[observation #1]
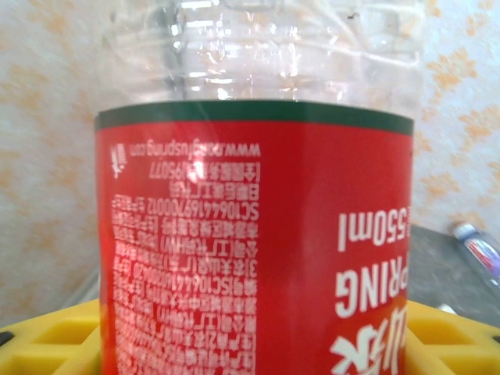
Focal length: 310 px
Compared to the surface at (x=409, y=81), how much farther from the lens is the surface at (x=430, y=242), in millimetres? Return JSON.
{"value_mm": 122}
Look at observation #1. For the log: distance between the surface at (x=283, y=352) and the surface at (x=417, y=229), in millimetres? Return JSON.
{"value_mm": 615}
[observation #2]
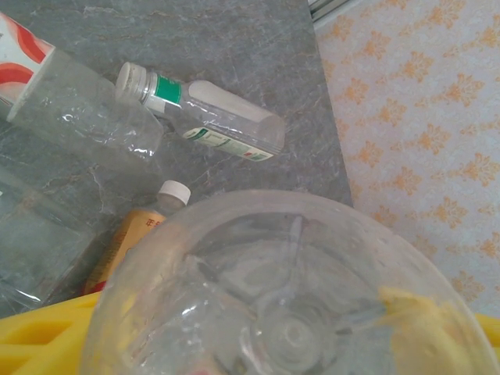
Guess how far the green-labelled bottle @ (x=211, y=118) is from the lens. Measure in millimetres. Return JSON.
{"value_mm": 333}
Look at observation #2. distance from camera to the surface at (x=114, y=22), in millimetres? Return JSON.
{"value_mm": 334}
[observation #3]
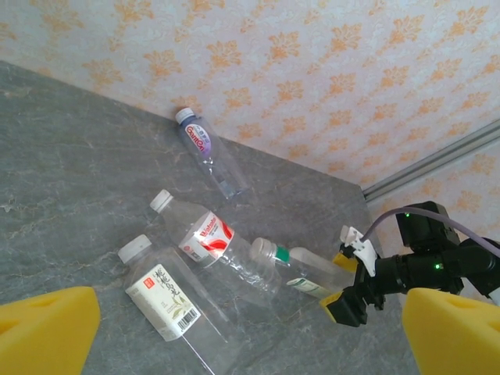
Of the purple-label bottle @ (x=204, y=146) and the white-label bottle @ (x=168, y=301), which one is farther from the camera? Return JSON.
{"value": "purple-label bottle"}
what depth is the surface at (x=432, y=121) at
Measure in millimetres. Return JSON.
{"value_mm": 677}
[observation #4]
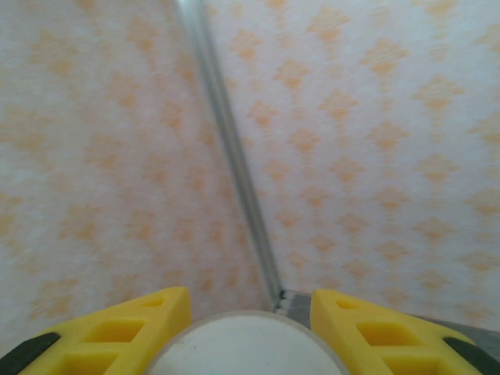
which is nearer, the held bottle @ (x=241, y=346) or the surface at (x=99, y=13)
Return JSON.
{"value": "held bottle @ (x=241, y=346)"}
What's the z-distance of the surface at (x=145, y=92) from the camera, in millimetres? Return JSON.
{"value_mm": 460}
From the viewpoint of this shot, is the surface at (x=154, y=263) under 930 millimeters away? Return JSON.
{"value": true}
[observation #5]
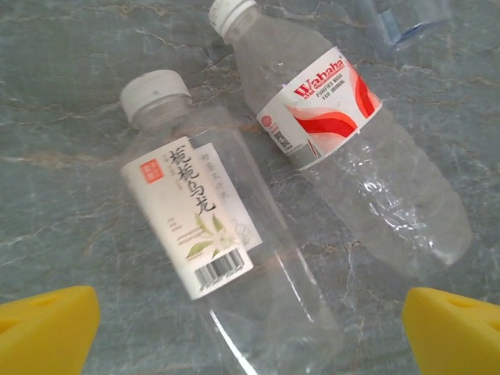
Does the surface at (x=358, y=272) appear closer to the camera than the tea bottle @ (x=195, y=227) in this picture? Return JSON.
{"value": false}
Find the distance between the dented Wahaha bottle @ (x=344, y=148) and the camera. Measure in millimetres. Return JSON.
{"value_mm": 182}
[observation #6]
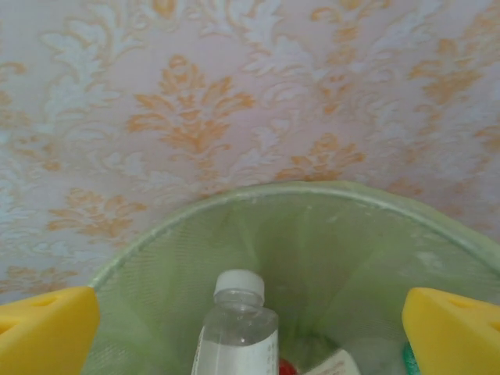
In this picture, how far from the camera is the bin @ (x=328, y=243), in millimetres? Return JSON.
{"value_mm": 216}
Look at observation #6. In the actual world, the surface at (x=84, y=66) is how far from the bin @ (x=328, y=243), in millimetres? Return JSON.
{"value_mm": 178}
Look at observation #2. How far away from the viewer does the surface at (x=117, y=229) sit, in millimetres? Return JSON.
{"value_mm": 303}
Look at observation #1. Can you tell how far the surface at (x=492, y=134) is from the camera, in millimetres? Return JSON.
{"value_mm": 437}
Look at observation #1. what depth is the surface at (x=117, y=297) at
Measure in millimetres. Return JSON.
{"value_mm": 58}
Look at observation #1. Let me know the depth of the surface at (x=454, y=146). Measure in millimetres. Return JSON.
{"value_mm": 469}
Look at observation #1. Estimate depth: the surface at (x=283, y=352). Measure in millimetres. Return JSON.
{"value_mm": 49}
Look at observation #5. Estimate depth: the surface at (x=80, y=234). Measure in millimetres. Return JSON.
{"value_mm": 192}
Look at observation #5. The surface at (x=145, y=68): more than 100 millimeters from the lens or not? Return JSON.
{"value": true}
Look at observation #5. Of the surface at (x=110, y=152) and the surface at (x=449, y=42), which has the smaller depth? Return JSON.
{"value": "surface at (x=110, y=152)"}
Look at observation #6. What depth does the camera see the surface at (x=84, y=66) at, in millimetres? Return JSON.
{"value_mm": 115}
